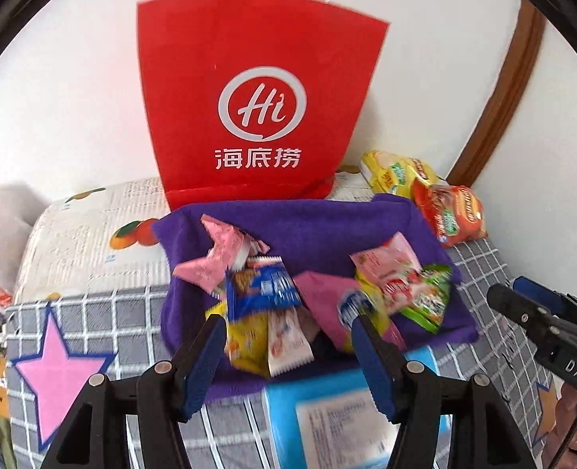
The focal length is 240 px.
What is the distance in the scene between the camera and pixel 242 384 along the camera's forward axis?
163mm

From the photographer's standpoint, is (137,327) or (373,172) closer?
(137,327)

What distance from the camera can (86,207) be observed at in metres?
0.291

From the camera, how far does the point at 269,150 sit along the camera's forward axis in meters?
0.257

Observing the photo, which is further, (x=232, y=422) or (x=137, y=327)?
(x=137, y=327)

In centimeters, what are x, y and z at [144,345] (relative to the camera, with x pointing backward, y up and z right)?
(-19.3, -10.7, -14.4)

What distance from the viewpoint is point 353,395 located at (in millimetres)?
148

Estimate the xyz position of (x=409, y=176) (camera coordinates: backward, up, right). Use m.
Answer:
(-0.381, 0.104, 0.210)

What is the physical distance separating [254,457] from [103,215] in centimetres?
36.6

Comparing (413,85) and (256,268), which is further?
(413,85)

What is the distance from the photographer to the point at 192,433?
0.150 meters

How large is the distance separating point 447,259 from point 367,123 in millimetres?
275

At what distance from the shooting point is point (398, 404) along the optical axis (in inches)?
2.23

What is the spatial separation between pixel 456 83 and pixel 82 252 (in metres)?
0.726

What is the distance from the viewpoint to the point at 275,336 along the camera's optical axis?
181mm

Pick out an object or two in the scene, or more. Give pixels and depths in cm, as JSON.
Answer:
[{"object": "pink-and-white packet", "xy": [388, 265], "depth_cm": 26.2}, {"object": "blue packet", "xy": [269, 291], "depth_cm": 19.5}, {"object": "red paper bag", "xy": [253, 104], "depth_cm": 20.8}, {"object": "green packet", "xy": [428, 302], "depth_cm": 24.7}, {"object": "purple cloth", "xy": [317, 227], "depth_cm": 31.4}, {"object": "pink packet", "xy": [218, 255], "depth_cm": 21.2}]

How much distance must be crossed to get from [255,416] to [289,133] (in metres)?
0.280

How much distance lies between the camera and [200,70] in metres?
0.165
